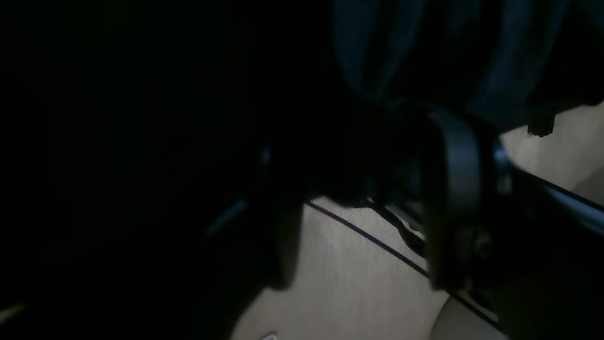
depth of point x=363, y=68 = 13 cm
distance point x=363, y=68 to point x=293, y=317 = 129 cm
point x=275, y=328 ↔ point x=391, y=17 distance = 130 cm
